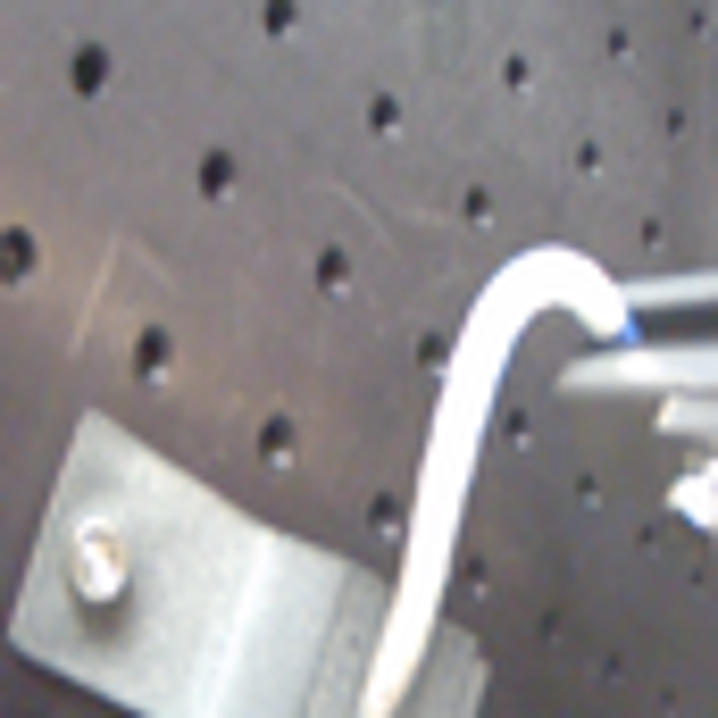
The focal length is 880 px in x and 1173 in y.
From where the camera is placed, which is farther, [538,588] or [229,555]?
[538,588]

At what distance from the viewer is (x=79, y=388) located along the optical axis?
0.417 feet

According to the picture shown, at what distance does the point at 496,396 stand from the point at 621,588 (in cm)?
5.2

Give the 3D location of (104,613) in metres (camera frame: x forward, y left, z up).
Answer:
(0.125, 0.038, -0.028)

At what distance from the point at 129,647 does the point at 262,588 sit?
0.88 inches

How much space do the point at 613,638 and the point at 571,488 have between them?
3.1 cm

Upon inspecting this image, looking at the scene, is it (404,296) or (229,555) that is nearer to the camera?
(229,555)

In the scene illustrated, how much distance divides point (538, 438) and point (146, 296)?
8.5cm

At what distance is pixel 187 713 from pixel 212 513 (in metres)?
0.024

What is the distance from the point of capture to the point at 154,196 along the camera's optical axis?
0.133 meters

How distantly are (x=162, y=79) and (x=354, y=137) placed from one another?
36mm

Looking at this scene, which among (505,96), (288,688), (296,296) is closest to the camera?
(288,688)

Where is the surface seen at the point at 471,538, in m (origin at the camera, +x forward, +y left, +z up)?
(0.168, -0.022, -0.026)

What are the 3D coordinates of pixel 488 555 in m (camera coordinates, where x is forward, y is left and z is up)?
(0.170, -0.025, -0.029)

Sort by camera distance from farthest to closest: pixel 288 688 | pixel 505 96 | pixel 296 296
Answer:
pixel 505 96 → pixel 296 296 → pixel 288 688

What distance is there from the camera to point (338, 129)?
0.151 metres

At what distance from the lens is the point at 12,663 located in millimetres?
121

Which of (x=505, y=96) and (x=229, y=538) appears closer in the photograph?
(x=229, y=538)

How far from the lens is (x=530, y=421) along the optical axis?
17.6 centimetres

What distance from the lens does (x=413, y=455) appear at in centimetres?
16.0

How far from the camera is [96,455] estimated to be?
0.125 meters

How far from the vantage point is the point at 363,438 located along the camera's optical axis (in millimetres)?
154

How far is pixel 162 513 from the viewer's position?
0.429 feet
